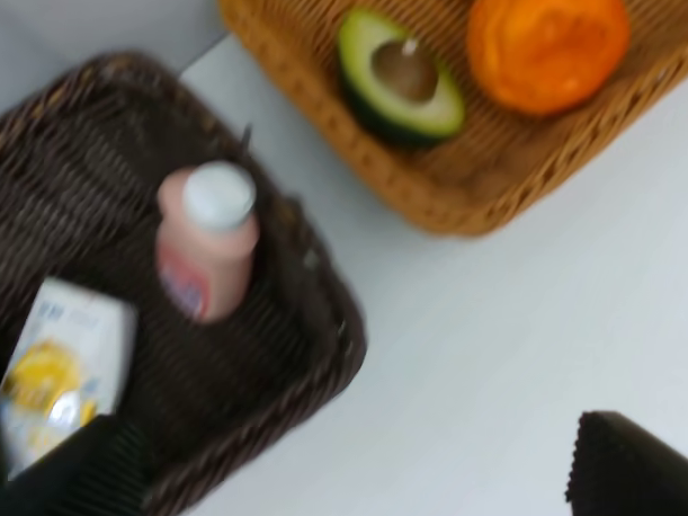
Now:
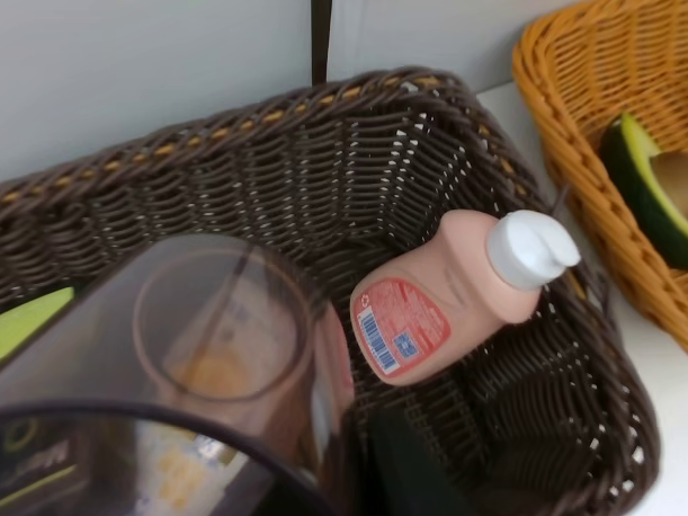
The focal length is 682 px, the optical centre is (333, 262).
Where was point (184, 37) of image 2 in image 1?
out of view
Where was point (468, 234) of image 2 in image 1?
[173, 200]
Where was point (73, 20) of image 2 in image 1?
out of view
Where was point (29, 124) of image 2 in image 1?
out of view
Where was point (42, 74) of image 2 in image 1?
out of view
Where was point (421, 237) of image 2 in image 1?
hidden
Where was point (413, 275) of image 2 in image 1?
[166, 241]
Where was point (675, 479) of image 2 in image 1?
[478, 332]
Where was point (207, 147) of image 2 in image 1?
out of view
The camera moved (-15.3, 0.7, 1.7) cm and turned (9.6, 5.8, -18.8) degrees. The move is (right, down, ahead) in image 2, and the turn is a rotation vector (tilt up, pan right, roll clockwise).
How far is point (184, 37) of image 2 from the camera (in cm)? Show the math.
In image 1: out of view, so can't triangulate
Depth ≈ 36.7 cm
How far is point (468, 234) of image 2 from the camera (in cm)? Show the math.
In image 1: (173, 200)
Lens distortion: small
Corrected for the turn = (173, 200) rotated by (-9.6, -5.8, 18.8) degrees = (111, 252)
Shift in x = 111 - 468 = -357 px
Pixels from centre = 111 - 333 = -222 px
Depth = (focal length · move right - pixels from centre · move ahead) / shift = (682 · (-15.3) - (-222) · 1.7) / (-357) = (-10434.6 - (-377.4)) / (-357) = -10057.2 / (-357) = 28.2 cm
